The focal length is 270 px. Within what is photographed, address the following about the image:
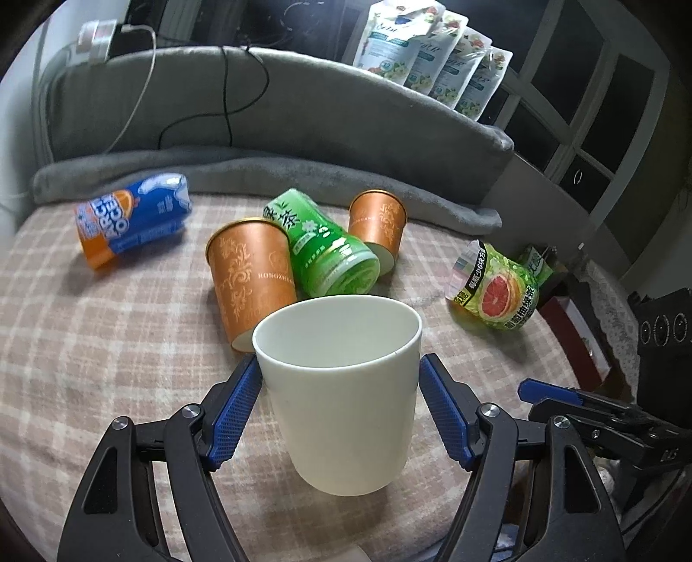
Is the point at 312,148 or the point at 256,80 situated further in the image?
the point at 312,148

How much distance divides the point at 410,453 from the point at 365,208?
24.1 centimetres

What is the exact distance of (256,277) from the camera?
0.17 meters

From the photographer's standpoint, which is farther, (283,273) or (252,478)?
(283,273)

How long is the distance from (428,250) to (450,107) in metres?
0.34

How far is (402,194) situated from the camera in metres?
0.38

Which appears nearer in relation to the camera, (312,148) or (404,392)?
(404,392)

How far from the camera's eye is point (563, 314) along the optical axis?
0.55 meters

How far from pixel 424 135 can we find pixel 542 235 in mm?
536

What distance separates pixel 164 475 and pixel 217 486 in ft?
0.12

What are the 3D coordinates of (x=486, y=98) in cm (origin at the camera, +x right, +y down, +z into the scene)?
(31.3, -40.7, 40.1)

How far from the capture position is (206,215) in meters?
0.28

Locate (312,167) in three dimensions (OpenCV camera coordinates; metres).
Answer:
(-0.040, -0.164, 0.335)

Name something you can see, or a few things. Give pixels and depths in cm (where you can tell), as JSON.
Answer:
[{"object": "grey cushion", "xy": [302, 129], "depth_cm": 31.7}, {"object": "plaid blanket", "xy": [107, 345]}, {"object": "green bottle", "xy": [329, 255], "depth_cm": 20.5}, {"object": "grapefruit tea pack", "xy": [497, 289], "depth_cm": 24.8}, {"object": "blue-orange packet", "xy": [129, 221], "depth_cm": 17.6}, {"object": "plain white cup", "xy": [341, 398], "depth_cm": 8.5}]

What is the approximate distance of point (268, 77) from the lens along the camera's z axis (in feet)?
0.81

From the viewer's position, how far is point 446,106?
0.33 m

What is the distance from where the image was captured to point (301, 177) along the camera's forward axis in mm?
332

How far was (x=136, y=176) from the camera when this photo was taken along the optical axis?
25.0 cm
